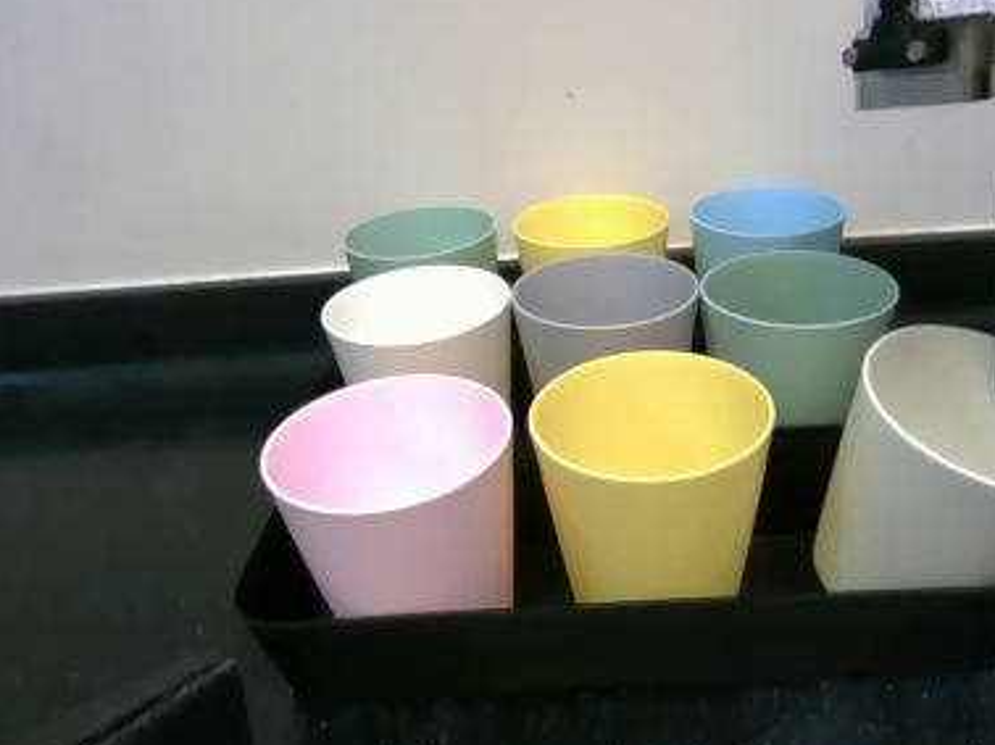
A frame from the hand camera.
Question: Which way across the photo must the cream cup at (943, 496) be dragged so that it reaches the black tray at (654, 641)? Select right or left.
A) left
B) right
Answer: A) left

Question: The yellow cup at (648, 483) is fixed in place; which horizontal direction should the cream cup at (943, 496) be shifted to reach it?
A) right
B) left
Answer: B) left

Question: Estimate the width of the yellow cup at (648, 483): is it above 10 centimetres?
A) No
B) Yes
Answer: A) No

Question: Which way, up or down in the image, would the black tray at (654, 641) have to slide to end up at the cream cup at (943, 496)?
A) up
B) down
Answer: A) up

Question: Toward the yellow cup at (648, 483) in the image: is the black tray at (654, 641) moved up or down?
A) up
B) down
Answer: A) up

